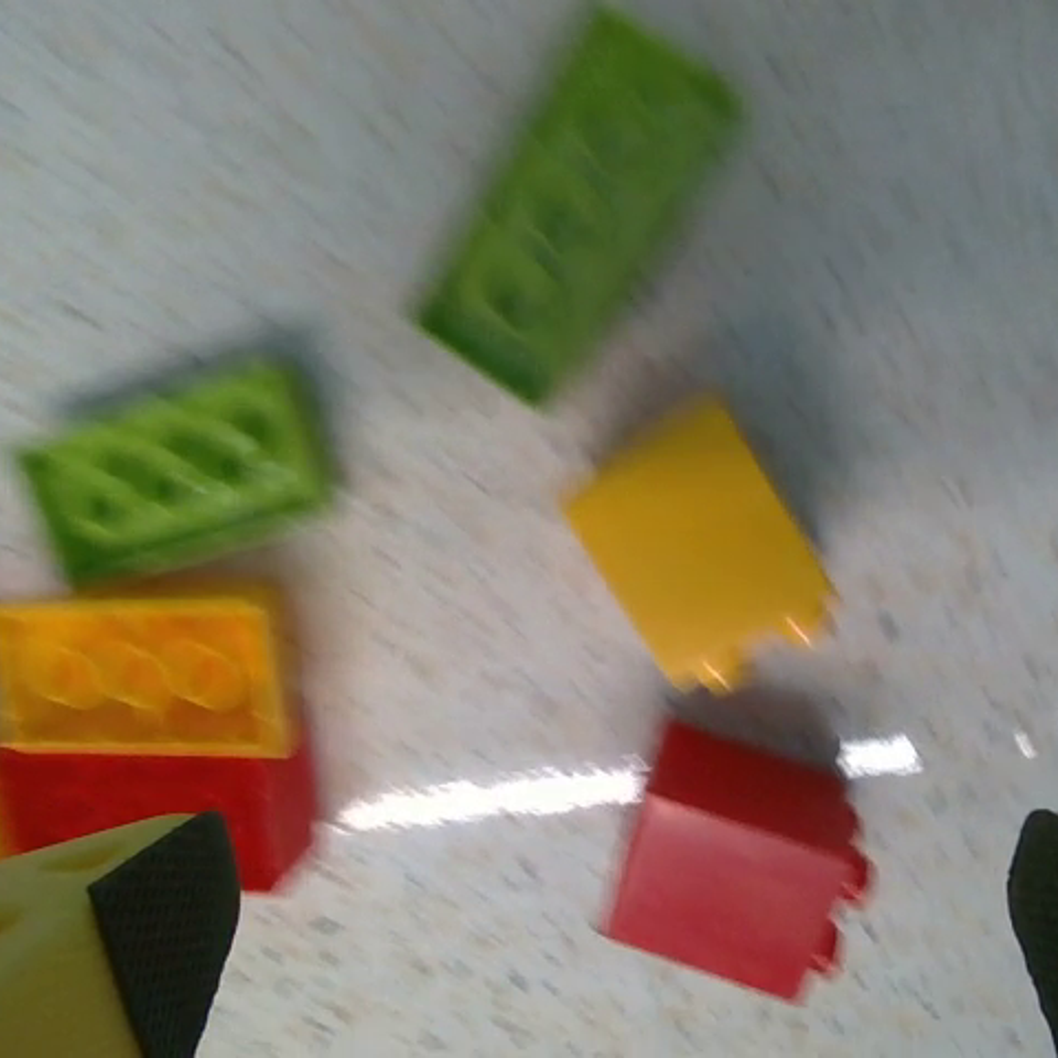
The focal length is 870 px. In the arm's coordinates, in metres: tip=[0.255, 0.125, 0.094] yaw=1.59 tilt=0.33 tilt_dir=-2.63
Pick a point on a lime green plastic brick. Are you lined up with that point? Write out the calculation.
Lime green plastic brick: at (622, 142)
Going straight down, the gripper lands at: (670, 690)
Error right in the image ≈ -0.009 m
Error up in the image ≈ 0.092 m
Image right, in the arm's axes = (cos(yaw), sin(yaw)) = (cos(1.59), sin(1.59)) = (-0.019, 1.000)
Image up, in the arm's axes = (-sin(yaw), cos(yaw)) = (-1.000, -0.019)
Move = error right × image right + error up × image up = -0.009 × (-0.019, 1.000) + 0.092 × (-1.000, -0.019) = (-0.092, -0.011) m
Goal = tip + move = (0.255, 0.125) + (-0.092, -0.011) = (0.163, 0.114) m
Length of the move = √((-0.092)² + (-0.011)²) = 0.093 m
Lined up (within 0.02 m)? 0.093 ≥ 0.02, so no
